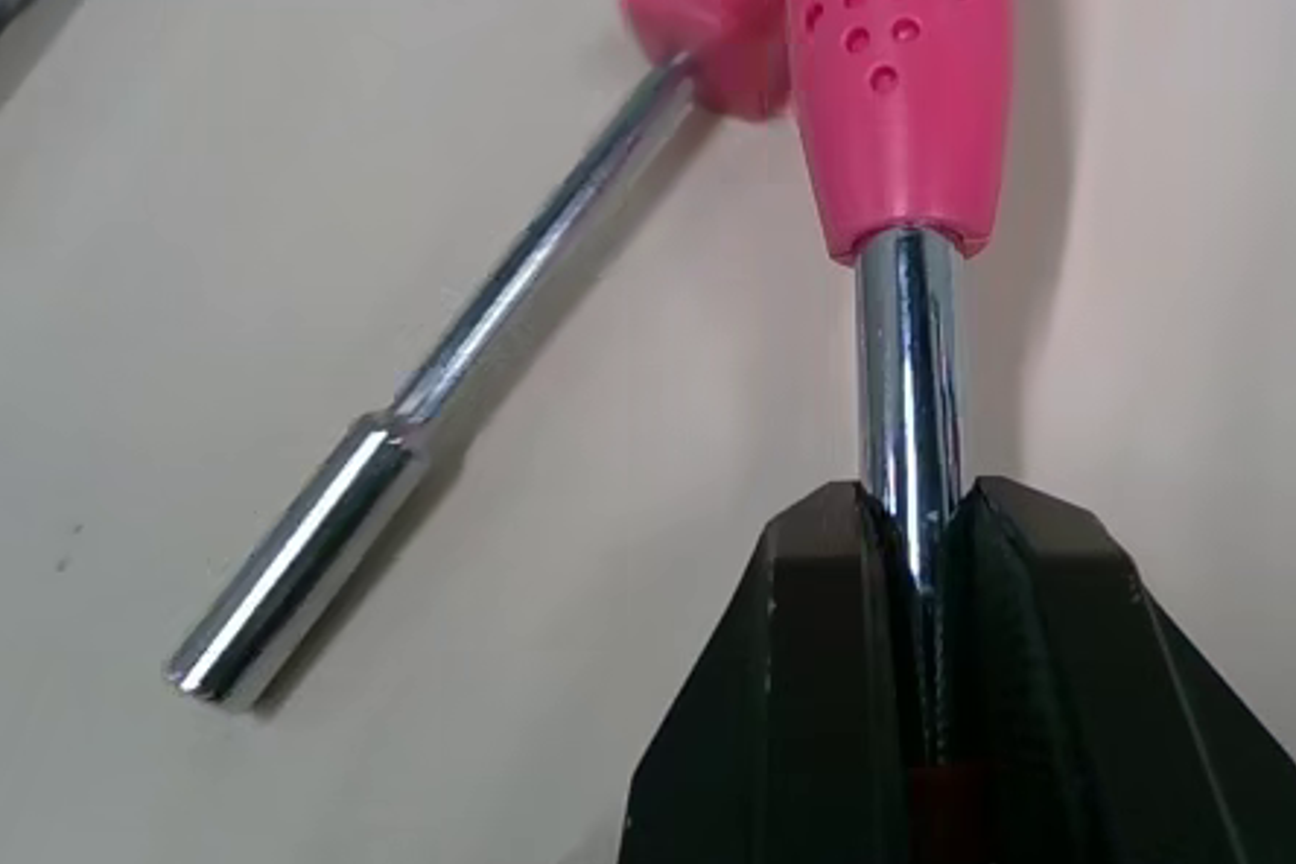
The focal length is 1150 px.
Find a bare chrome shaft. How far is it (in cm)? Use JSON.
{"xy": [293, 576], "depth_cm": 11.5}
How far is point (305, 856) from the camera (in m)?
0.111
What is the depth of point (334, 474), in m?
0.117
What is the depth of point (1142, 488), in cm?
11.0
